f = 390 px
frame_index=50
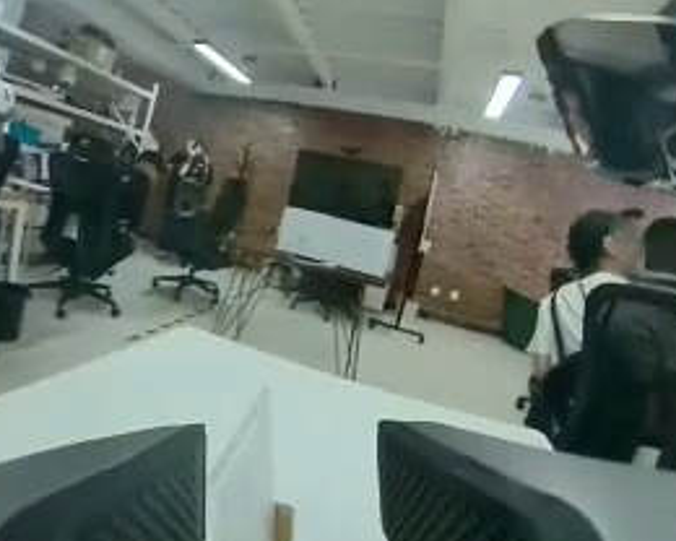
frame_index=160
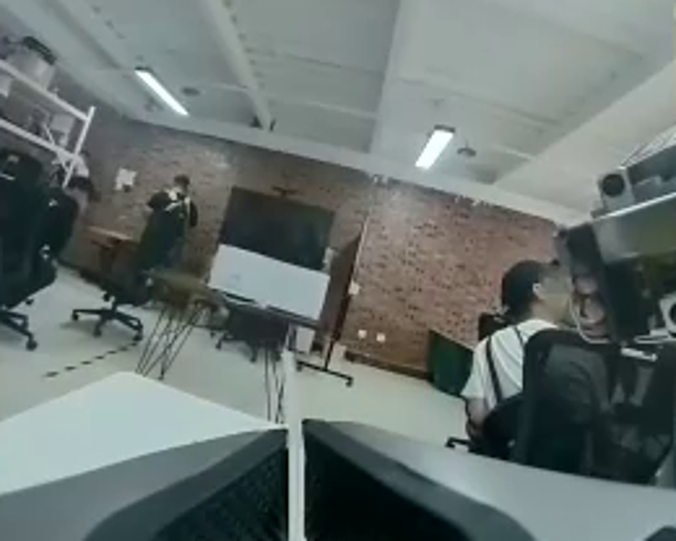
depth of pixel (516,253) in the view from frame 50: 4.81 meters.
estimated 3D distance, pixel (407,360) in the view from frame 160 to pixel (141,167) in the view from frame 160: 4.46 meters.
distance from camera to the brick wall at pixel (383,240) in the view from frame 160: 5.10 meters.
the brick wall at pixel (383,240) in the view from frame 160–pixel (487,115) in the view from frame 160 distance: 2.05 meters.
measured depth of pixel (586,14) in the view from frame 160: 1.97 meters.
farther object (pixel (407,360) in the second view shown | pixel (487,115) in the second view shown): Pixel (407,360) in the second view shown.
